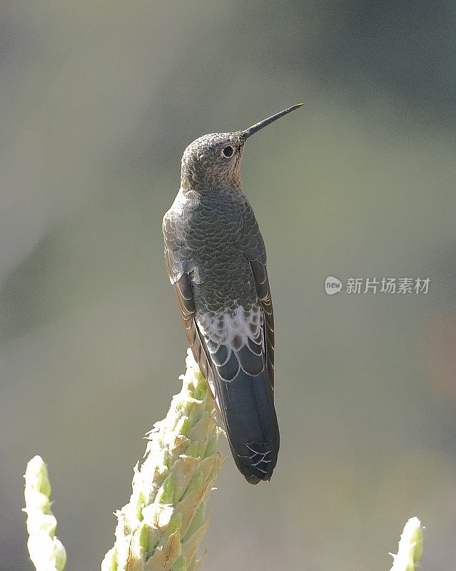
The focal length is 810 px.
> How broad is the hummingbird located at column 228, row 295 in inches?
About 1.7 in
